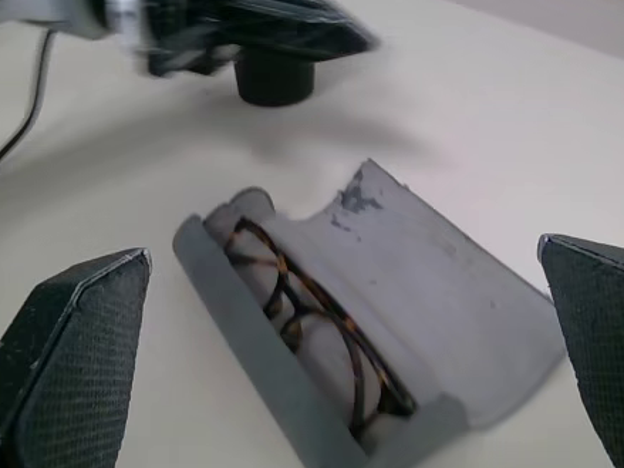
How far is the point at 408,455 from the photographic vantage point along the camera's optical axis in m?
0.203

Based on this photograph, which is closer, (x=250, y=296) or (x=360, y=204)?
(x=250, y=296)

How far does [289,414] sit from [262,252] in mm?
86

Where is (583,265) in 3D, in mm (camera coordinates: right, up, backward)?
(42, -5, -89)

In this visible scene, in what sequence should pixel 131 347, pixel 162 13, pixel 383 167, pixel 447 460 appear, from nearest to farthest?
pixel 131 347 < pixel 447 460 < pixel 162 13 < pixel 383 167

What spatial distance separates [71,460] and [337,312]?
18.9 centimetres

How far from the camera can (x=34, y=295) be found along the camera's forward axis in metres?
0.072

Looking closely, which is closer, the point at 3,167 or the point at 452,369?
the point at 452,369

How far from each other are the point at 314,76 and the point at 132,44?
205 millimetres

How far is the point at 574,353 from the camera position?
92 mm

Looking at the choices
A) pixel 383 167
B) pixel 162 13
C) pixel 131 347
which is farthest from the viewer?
pixel 383 167

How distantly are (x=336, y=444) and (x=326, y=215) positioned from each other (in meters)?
0.151

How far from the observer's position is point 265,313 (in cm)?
24.2

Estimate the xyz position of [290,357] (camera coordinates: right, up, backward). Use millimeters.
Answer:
(-8, -47, -215)

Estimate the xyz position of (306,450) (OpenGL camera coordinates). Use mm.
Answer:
(-2, -79, -206)

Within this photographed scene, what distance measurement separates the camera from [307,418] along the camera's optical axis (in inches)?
8.03

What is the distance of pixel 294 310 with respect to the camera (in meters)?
0.250

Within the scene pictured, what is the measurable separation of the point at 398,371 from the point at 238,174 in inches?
7.03

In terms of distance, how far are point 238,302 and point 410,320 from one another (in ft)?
0.260

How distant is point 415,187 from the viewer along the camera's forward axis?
1.110 feet

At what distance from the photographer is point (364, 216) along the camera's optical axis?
1.044 feet

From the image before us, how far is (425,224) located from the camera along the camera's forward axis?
31.0 centimetres

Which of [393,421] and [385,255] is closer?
[393,421]
